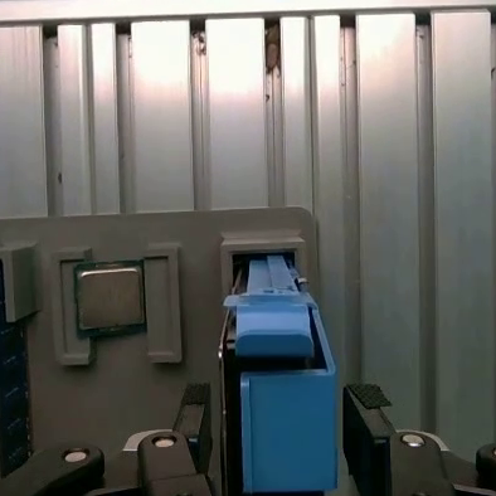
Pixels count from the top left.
the small chip, width -> About 3.5 centimetres
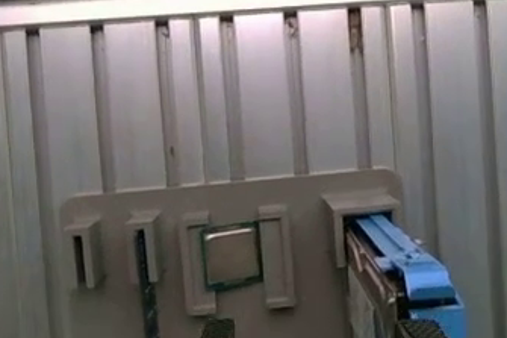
the square chip, width -> About 3.3 centimetres
